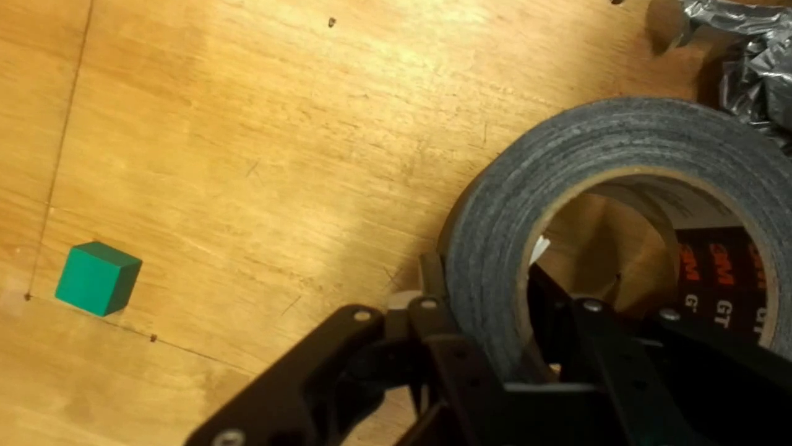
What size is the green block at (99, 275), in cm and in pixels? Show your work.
Real size ≈ 3.9 cm
Opposite edges: (86, 310), (110, 246)
Apparent size = sqrt((110 - 86)^2 + (310 - 246)^2) = 68 px
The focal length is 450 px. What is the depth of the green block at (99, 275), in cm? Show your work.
Depth = focal length * real size / apparent size = 450 * 3.9 / 68 = 25.8 cm
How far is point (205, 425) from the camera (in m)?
0.08
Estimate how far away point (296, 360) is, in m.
0.10
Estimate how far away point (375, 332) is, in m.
0.12
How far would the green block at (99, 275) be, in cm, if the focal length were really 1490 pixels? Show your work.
Depth = focal length * real size / apparent size = 1490 * 3.9 / 68 = 85.5 cm
